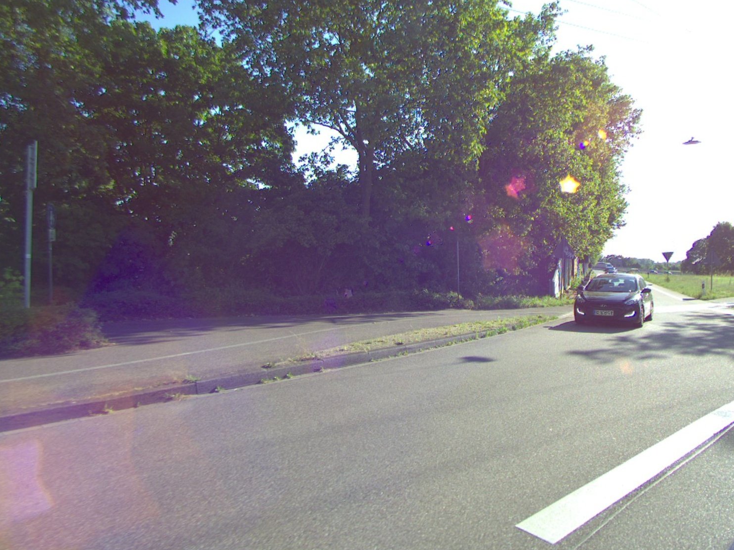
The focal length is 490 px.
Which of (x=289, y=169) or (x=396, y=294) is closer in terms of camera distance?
(x=396, y=294)

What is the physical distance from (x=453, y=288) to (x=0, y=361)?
1672 cm

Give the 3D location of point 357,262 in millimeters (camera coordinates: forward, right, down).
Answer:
(18726, -368, -476)

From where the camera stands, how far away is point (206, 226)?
16.2m

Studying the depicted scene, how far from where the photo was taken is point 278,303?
50.8 ft

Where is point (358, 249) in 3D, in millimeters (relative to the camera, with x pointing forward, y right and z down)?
(17751, -292, -890)

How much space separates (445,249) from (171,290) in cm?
1273

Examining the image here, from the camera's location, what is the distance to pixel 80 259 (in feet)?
49.8

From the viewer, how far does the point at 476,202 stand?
23.3 m

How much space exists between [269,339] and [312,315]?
584 centimetres

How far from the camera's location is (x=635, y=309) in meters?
13.2

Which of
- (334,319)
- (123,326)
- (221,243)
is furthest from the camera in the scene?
(221,243)

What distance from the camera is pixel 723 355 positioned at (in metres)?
8.41

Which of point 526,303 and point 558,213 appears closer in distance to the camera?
point 526,303

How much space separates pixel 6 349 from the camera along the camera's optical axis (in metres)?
7.69

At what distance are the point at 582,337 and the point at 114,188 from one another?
2508 centimetres

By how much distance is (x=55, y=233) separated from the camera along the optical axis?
44.4 ft

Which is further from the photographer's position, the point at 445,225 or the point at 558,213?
the point at 558,213

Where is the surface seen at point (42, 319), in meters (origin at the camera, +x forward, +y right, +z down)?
(8.03, -5.17, 0.68)

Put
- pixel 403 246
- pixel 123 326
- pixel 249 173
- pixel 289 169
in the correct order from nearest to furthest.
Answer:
pixel 123 326
pixel 403 246
pixel 289 169
pixel 249 173

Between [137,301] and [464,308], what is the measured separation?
1104 cm

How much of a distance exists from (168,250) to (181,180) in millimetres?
2367

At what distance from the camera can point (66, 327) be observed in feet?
27.4
